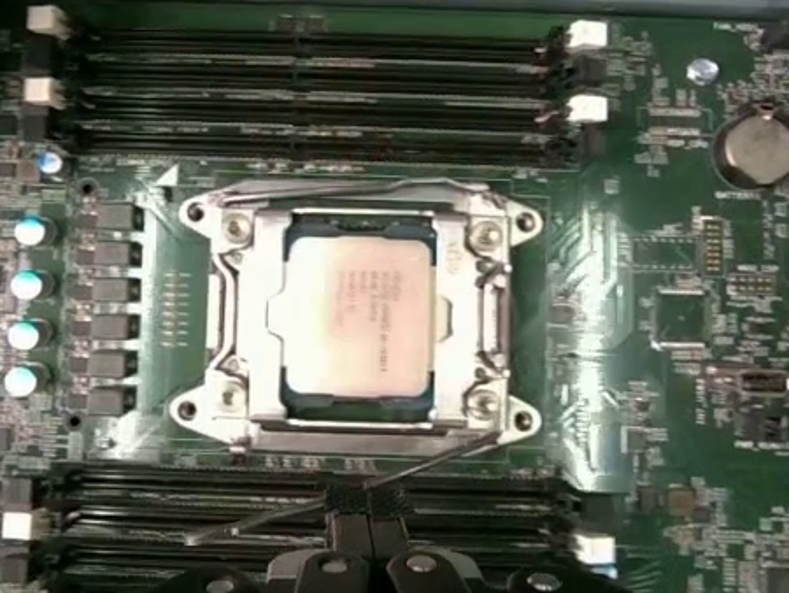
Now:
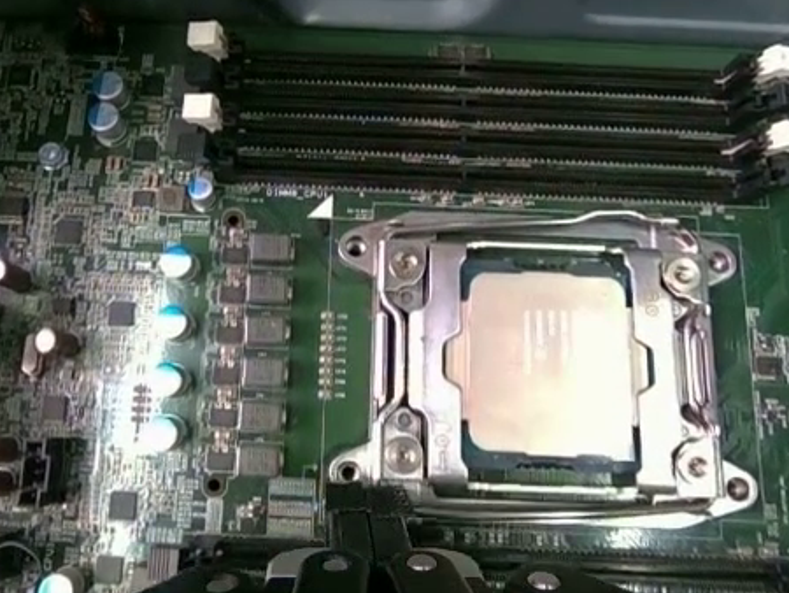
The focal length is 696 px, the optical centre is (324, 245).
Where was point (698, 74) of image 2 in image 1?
[520, 44]
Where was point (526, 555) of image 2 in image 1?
[336, 478]
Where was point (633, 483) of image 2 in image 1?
[428, 419]
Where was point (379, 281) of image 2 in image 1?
[213, 244]
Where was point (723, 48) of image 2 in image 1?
[553, 14]
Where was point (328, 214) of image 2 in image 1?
[172, 182]
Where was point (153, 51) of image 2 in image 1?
[10, 27]
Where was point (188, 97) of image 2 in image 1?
[28, 81]
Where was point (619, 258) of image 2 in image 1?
[431, 221]
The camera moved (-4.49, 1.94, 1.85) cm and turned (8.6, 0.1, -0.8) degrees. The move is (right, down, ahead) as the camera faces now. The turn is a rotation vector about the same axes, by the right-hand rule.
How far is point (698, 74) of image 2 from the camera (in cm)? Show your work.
In image 1: (520, 44)
Lens distortion: small
With the camera's turn undone = (520, 44) rotated by (-8.6, -0.1, 0.8) degrees = (515, 156)
Disparity in x = 515 − 698 = -183 px
Pixels from centre = 515 − 324 = 191 px
Depth = (focal length × move right − pixels from centre × move ahead) / disparity = (696 × (-4.49) − 191 × 1.85) / (-183) = (-3125.04 − 353.35) / (-183) = -3478.39 / (-183) = 19.0 cm
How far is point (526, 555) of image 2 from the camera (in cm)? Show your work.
In image 1: (336, 478)
Lens distortion: small
With the camera's turn undone = (336, 478) rotated by (-8.6, -0.1, 0.8) degrees = (331, 601)
Disparity in x = 331 − 526 = -195 px
Pixels from centre = 331 − 324 = 7 px
Depth = (focal length × move right − pixels from centre × move ahead) / disparity = (696 × (-4.49) − 7 × 1.85) / (-195) = (-3125.04 − 12.95) / (-195) = -3137.99 / (-195) = 16.1 cm
